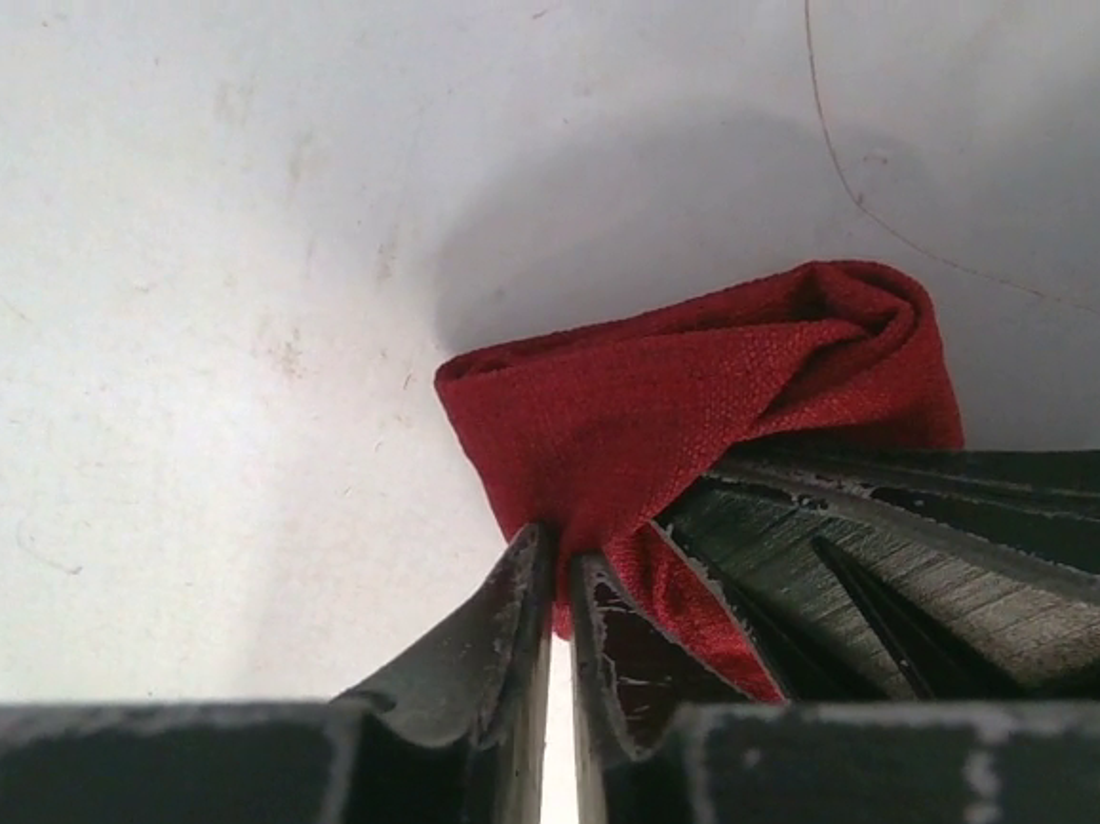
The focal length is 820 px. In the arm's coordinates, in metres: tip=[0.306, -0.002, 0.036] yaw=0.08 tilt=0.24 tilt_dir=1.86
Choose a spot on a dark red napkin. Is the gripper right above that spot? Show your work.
Dark red napkin: at (602, 410)
Spot straight below the gripper: (562, 468)
Error right in the picture ≈ 0.007 m
Error up in the picture ≈ 0.031 m
Picture right, in the arm's axes = (cos(yaw), sin(yaw)) = (cos(0.08), sin(0.08)) = (0.997, 0.080)
Picture up, in the arm's axes = (-sin(yaw), cos(yaw)) = (-0.080, 0.997)
Move = error right × picture right + error up × picture up = 0.007 × (0.997, 0.080) + 0.031 × (-0.080, 0.997) = (0.004, 0.031) m
Goal = tip + move = (0.306, -0.002) + (0.004, 0.031) = (0.310, 0.029) m
Length of the move = √(0.004² + 0.031²) = 0.031 m
Lined up (within 0.02 m)? 0.031 ≥ 0.02, so no
